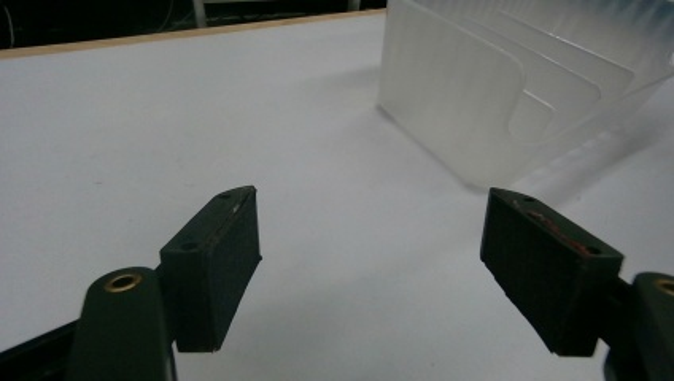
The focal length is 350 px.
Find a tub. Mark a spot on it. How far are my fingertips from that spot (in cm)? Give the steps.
Where the fingertips would meet: at (366, 213), depth: about 11.4 cm
Tub: at (509, 96), depth: about 18.4 cm
Ahead = object depth - fingertip depth = 18.4 - 11.4 = 7.0 cm
Right of the fingertips: about 8.3 cm
Down from the fingertips: about -5.8 cm
Total distance = sqrt(ahead^2 + right^2 + down^2) = sqrt(7.0^2 + 8.3^2 + (-5.8)^2) = 12.3 cm
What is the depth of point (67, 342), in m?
0.06
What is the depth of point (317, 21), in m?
0.39
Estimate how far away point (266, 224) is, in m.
0.20
